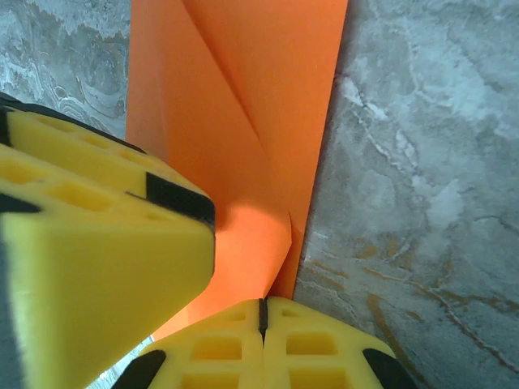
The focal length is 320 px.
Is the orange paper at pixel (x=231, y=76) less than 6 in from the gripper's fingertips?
yes
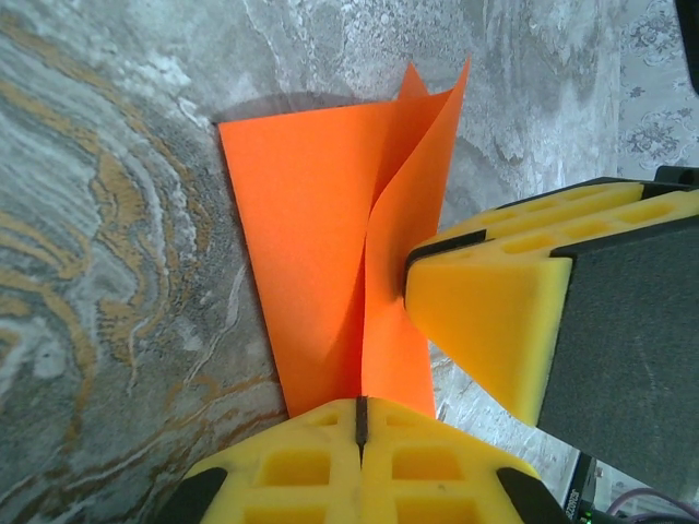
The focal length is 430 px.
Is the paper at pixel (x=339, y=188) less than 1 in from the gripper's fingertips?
no
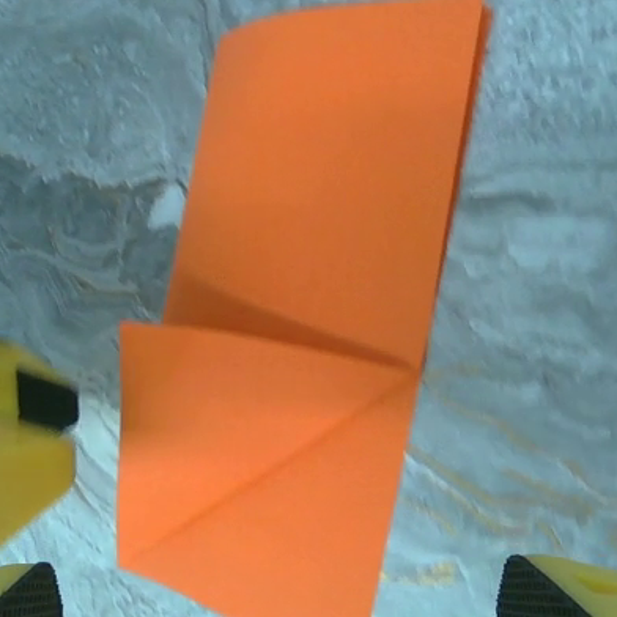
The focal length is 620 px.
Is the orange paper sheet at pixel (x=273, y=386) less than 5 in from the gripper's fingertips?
yes
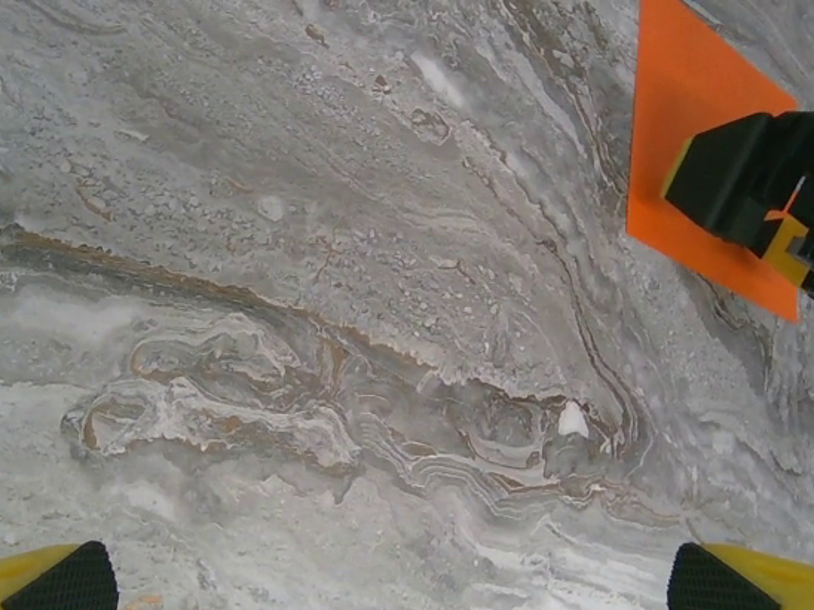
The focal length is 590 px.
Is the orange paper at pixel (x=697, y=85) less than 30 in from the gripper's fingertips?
yes
